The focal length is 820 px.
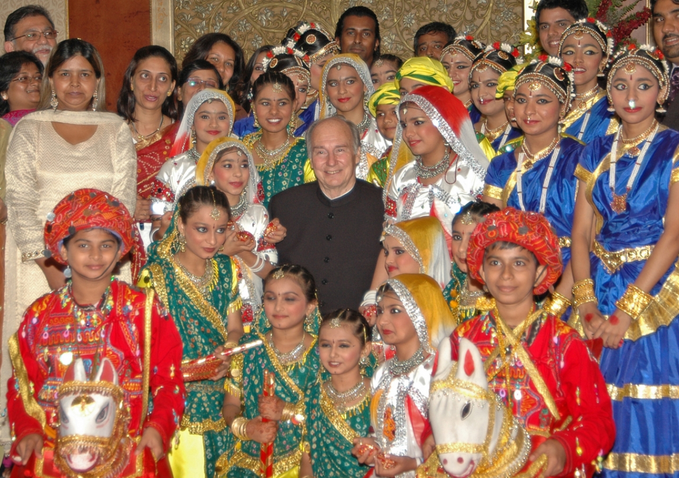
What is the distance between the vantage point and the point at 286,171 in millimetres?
5102

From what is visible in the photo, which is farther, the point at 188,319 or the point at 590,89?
the point at 590,89

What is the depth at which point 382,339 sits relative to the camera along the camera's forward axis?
3.84 m

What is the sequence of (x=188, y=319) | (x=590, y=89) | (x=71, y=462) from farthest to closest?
(x=590, y=89) → (x=188, y=319) → (x=71, y=462)

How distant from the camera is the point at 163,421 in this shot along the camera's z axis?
3.07 m

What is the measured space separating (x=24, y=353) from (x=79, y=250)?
457 millimetres

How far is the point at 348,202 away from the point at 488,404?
211cm

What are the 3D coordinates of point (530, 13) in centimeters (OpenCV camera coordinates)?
(177, -210, 762)

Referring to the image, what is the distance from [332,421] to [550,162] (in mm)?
1764

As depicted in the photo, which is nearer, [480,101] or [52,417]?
[52,417]

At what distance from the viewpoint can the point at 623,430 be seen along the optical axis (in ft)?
11.9

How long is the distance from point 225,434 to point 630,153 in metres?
2.41

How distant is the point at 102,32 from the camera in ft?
25.7

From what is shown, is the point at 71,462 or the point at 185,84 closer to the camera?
the point at 71,462

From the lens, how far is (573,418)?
2.96 meters

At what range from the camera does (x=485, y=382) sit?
264 cm

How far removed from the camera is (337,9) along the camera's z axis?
309 inches

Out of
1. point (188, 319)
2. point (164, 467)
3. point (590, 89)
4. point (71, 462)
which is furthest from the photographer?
point (590, 89)

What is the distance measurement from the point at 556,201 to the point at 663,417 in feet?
3.90

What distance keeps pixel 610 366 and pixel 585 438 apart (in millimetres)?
940

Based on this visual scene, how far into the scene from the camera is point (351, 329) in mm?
3754

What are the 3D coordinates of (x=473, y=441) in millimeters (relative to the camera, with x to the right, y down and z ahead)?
(424, 638, 2584)

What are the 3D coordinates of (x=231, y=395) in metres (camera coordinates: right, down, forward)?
(-0.54, 0.78, 4.11)
